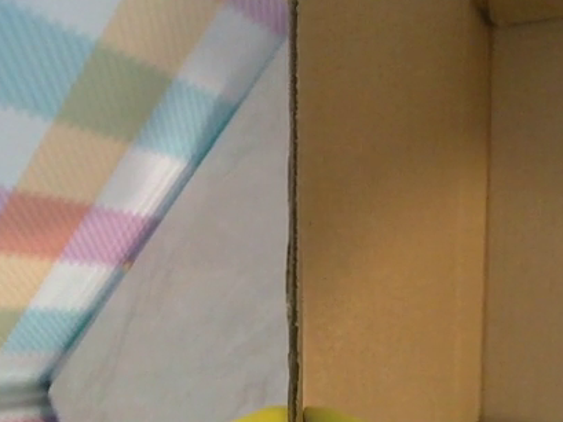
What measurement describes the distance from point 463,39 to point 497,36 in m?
0.043

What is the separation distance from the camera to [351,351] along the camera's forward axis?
135mm

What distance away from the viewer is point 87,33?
470 millimetres

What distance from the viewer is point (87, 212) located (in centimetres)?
60.6

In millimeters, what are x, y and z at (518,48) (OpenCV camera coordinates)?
(105, -72, 241)

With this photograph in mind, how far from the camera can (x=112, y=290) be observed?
27.63 inches

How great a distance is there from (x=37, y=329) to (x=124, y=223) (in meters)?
0.196

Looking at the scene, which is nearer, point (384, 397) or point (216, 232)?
point (384, 397)

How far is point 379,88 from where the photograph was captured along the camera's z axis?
0.480ft

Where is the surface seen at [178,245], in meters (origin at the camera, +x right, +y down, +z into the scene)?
(-0.119, 0.040, 0.623)

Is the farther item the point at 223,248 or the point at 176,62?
the point at 223,248

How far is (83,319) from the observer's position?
0.731m

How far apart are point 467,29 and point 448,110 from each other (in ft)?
0.136

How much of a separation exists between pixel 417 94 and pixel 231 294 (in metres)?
0.417

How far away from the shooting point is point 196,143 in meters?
0.619

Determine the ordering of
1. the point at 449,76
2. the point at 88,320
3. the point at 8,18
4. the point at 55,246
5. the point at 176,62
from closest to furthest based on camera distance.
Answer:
the point at 449,76 → the point at 8,18 → the point at 176,62 → the point at 55,246 → the point at 88,320

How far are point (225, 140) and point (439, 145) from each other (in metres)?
0.429

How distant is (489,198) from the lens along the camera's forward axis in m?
0.247

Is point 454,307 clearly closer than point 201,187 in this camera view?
Yes

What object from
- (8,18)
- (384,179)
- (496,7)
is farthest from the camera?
(8,18)

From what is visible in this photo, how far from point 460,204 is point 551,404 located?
106 mm

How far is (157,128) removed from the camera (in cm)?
57.8

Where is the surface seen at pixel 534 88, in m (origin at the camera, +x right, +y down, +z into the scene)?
(0.111, -0.054, 0.238)
